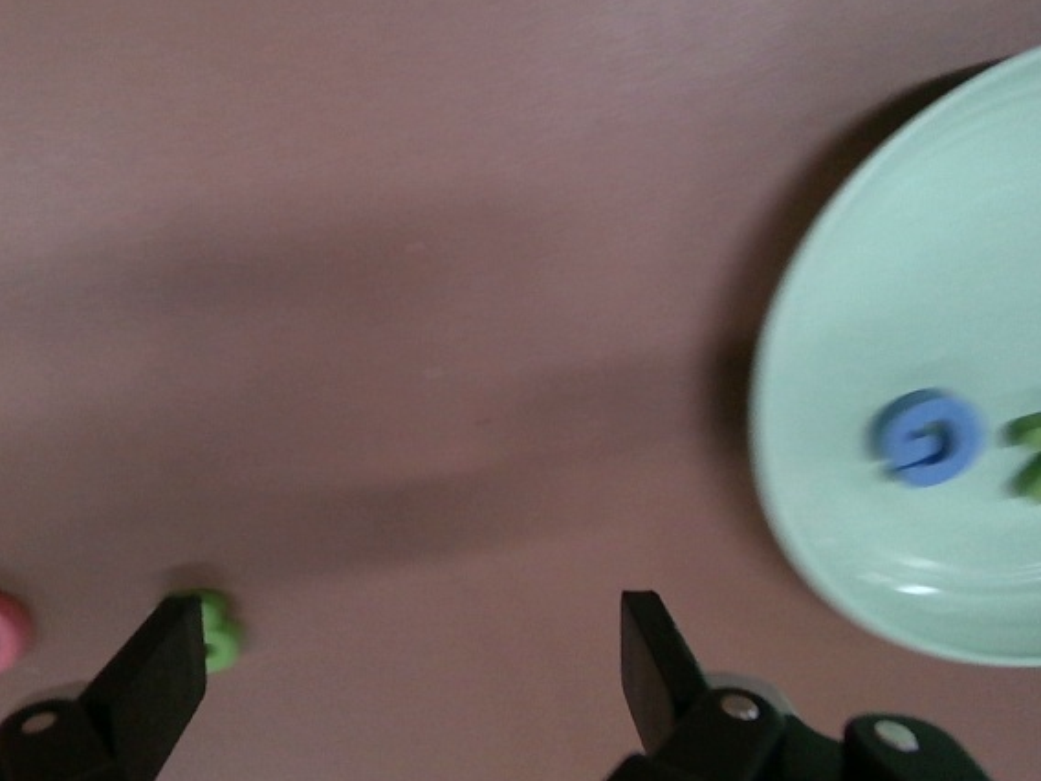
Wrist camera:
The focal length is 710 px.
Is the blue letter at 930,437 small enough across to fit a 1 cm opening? no
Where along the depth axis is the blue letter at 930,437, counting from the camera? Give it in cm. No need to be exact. about 23 cm
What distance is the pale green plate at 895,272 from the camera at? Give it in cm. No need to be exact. about 22 cm
